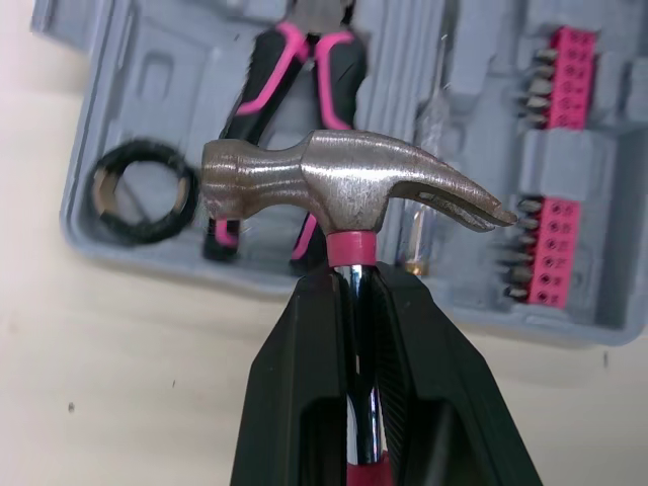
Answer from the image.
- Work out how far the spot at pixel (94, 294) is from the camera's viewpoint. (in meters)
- 0.187 meters.
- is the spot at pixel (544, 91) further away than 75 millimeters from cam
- Yes.
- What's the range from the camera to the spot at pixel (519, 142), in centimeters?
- 17.9 centimeters.
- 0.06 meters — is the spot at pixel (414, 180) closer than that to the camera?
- No.
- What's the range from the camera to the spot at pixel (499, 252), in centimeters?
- 17.9 centimeters.
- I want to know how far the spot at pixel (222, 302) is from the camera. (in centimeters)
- 18.6 centimeters.
